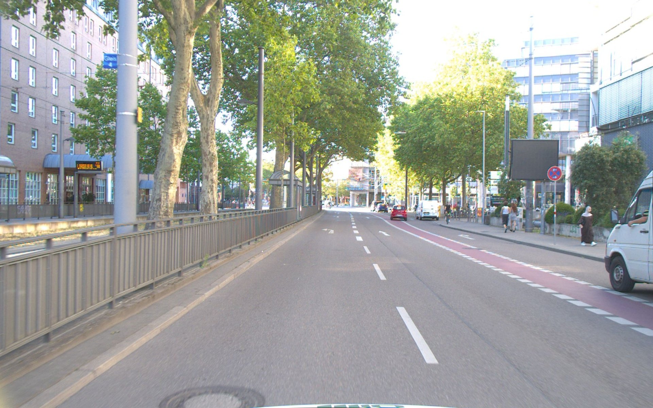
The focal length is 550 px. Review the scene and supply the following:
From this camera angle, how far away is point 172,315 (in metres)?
7.27

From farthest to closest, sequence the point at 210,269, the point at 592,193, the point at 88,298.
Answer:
the point at 592,193 > the point at 210,269 > the point at 88,298

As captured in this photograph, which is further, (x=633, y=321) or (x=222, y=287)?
(x=222, y=287)

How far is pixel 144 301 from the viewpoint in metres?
7.50

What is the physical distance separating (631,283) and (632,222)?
3.70 feet

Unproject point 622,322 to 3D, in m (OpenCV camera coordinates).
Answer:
(4.17, 1.67, 7.88)

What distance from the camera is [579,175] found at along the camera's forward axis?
25436 mm

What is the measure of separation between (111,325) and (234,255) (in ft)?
25.3

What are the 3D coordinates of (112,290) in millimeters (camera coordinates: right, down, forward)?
(-2555, 994, 6379)

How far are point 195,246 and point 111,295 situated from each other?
368cm

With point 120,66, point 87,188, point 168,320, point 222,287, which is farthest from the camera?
point 87,188

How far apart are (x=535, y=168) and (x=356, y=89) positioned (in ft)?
45.9

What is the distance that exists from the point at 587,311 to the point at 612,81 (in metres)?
34.7

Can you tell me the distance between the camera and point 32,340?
4.68m

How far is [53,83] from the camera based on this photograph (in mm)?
55984

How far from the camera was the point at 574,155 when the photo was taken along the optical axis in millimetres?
26496

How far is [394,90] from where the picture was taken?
41734 millimetres

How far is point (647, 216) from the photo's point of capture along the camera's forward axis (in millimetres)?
10254

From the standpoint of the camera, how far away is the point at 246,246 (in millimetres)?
16440

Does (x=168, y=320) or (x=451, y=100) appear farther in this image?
(x=451, y=100)

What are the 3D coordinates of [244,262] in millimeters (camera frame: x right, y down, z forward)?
(-2131, 1426, 13299)

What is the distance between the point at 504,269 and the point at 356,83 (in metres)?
24.4

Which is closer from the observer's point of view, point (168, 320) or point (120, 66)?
point (168, 320)
